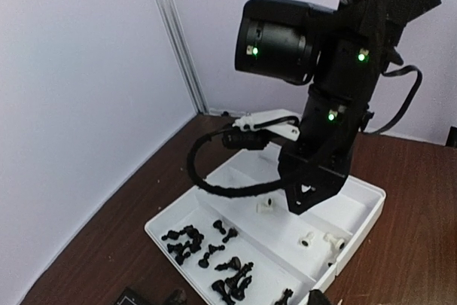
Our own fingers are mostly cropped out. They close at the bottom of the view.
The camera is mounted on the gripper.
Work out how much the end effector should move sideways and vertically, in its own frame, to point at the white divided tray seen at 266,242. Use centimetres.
To center the white divided tray seen at 266,242 on the tool axis, the gripper moves 2.9cm to the right and 15.7cm down.

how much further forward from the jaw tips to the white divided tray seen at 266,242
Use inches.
The forward distance from the fingertips along the tool axis to the white divided tray seen at 266,242 is 8.8in.

